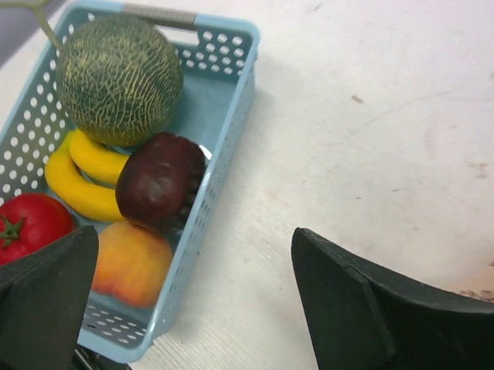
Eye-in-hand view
A curtain drawn across the picture starting from the left side would cover which first, the red tomato located at <23, 227> or the green melon located at <120, 78>?
Answer:
the red tomato
Which edge of the image, right or left, should be trimmed inward to remove the peach located at <132, 261> while keeping the red tomato located at <23, 227>?
Answer:
right
